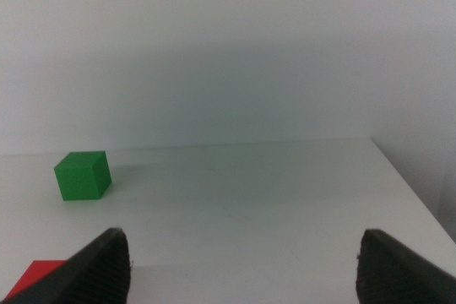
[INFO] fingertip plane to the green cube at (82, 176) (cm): 36
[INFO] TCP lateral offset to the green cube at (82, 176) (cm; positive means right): -19
